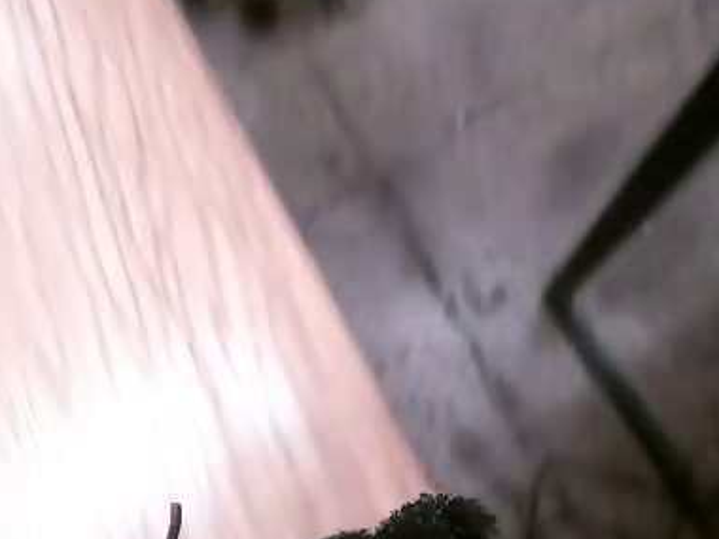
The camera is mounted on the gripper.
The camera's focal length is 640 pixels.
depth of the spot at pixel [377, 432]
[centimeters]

14.6 centimeters

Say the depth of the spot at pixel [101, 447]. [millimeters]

149 millimeters

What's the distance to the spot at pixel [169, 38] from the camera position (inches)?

7.1 inches

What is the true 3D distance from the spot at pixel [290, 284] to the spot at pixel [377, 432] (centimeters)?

4.2 centimeters

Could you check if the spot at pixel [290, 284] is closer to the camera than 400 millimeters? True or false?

true

